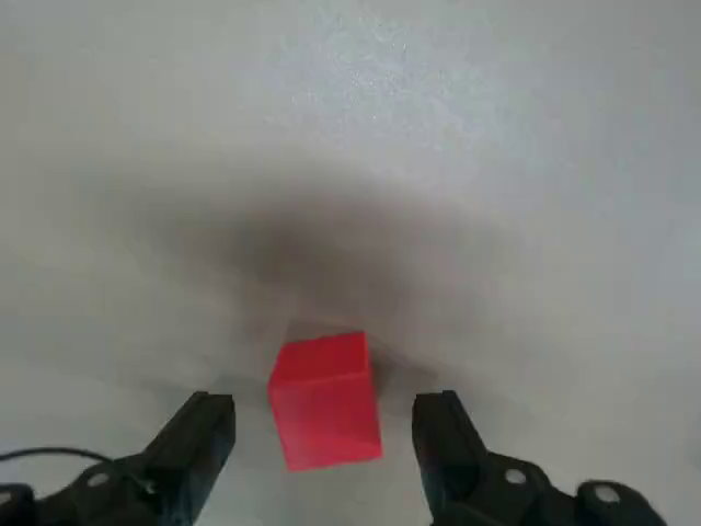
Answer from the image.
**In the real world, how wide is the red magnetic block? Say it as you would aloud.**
three centimetres

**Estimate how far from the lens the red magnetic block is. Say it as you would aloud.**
fourteen centimetres

